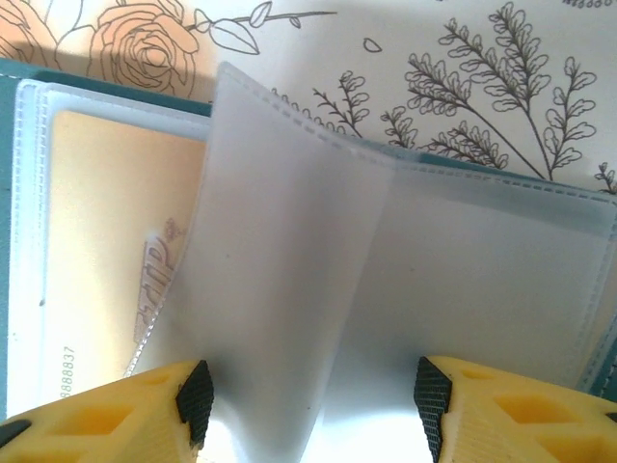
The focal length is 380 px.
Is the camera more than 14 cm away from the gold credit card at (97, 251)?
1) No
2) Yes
1)
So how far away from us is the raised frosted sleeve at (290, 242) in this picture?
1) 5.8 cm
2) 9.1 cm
2)
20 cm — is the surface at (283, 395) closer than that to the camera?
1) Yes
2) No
1)
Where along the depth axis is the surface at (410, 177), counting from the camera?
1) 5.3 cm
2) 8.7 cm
2)
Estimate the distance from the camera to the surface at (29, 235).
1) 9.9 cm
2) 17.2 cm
1)
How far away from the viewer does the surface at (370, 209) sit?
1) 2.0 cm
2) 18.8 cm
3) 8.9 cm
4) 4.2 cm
3)
